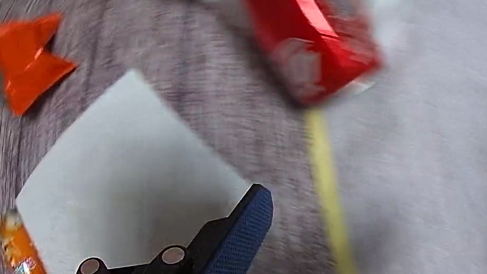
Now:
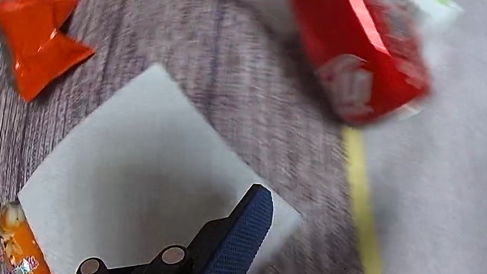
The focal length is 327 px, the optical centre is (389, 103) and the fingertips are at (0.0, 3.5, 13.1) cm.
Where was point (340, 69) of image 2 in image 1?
[288, 53]
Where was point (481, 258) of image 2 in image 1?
[457, 235]
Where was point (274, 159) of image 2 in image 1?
[242, 148]
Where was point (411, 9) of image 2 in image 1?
out of view
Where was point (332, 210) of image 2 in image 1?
[299, 192]
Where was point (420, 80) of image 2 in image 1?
[368, 56]
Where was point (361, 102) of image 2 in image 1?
[311, 82]
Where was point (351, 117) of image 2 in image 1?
[305, 98]
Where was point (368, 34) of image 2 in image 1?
[309, 17]
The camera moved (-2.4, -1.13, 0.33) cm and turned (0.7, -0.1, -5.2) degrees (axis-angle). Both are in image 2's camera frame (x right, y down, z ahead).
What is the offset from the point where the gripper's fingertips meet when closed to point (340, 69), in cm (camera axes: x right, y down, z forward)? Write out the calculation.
Same point in image 1: (288, 53)
Lens distortion: small
With the camera's turn undone = (288, 53) rotated by (-0.7, 0.1, 5.2) degrees = (294, 48)
Shift in x = 294 − 340 = -46 px
Pixels from centre = 294 − 389 = -95 px
Depth = (focal length × move right − pixels from centre × move ahead) / shift = (327 × (-2.4) − (-95) × 0.33) / (-46) = (-784.8 − (-31.35)) / (-46) = -753.45 / (-46) = 16.4 cm
Right of the camera = (x − centre x) × depth / focal length = (340 − 389) × 16.4 / 327 = -2.5 cm
Down from the camera = (y − centre y) × depth / focal length = (69 − 103) × 16.4 / 327 = -1.7 cm
Offset = (right, down, depth) − fingertips = (-2.5, -1.7, 16.4) − (0.0, 3.5, 13.1) = (-2.5, -5.2, 3.3) cm
Would the fingertips close on that exact spot? no
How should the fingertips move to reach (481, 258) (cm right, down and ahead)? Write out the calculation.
Same point in image 1: (457, 235)
Lens distortion: too large to triangulate
Depth ≈ 18.4 cm
Right of the camera ≈ 5.8 cm
Down from the camera ≈ 9.7 cm
Offset = (right, down, depth) − fingertips = (5.8, 9.7, 18.4) − (0.0, 3.5, 13.1) = (5.8, 6.2, 5.3) cm
Would the fingertips close on that exact spot? no
